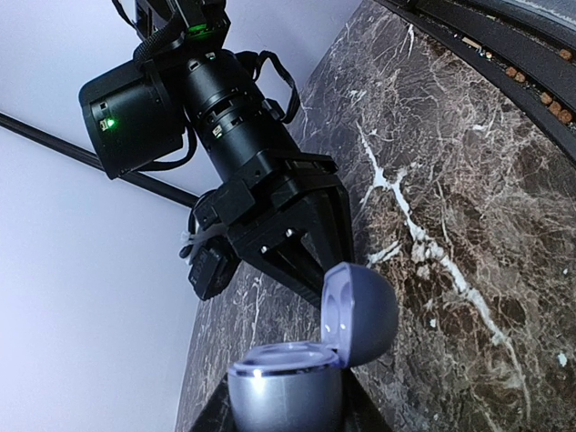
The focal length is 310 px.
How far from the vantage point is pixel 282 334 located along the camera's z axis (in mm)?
281

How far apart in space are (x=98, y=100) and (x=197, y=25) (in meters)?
0.08

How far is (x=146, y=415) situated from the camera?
51.2 centimetres

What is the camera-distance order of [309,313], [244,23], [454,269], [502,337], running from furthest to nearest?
[244,23], [309,313], [454,269], [502,337]

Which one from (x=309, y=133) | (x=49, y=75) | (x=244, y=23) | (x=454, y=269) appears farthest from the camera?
(x=49, y=75)

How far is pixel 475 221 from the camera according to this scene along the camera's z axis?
140 mm

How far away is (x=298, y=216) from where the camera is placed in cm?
17.8

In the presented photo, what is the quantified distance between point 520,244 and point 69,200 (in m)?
0.93

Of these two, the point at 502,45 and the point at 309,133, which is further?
the point at 309,133

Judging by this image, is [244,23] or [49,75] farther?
[49,75]

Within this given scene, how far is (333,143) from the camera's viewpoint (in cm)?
34.7

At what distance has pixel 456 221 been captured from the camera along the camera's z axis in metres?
0.15

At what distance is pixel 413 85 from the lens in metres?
0.23

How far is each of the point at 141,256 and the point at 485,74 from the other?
796 millimetres

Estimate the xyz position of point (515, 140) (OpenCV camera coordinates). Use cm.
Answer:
(11.8, -3.9, 12.8)

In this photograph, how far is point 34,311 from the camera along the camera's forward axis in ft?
1.66

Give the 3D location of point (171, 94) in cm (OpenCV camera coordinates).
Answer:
(-7.6, -8.0, 18.4)

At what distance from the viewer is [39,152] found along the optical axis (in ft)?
2.42

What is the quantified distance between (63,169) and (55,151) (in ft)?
0.29

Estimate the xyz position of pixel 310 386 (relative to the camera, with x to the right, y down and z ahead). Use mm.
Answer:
(5, 34, 57)

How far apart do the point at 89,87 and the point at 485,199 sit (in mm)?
243

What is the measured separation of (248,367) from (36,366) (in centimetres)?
69.7
